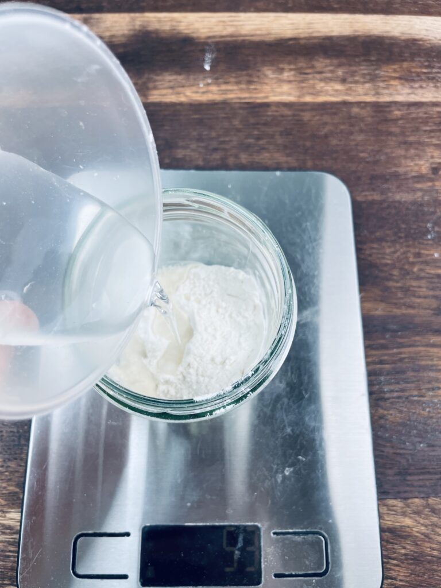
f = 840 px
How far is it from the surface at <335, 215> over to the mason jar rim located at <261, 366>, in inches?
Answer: Straight line: 4.0 inches.
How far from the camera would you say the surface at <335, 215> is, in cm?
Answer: Roughly 36.5 centimeters.
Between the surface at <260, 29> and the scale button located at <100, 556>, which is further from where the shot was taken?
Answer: The surface at <260, 29>.
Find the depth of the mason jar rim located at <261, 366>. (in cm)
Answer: Estimated at 29.2 centimeters.
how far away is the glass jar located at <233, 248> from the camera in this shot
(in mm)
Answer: The glass jar located at <233, 248> sits about 342 millimeters away.
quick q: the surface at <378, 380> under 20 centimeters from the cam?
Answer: no
